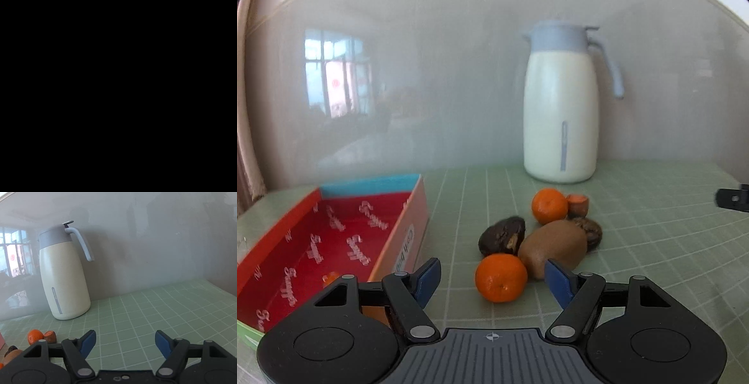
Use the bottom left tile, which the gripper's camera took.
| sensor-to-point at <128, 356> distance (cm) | 19.9 |
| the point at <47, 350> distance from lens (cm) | 7.0 |
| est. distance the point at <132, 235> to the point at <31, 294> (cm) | 42.7 |
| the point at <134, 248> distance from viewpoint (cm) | 45.2 |
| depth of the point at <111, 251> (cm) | 44.6 |
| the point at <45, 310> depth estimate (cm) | 47.0 |
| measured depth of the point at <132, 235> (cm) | 44.0 |
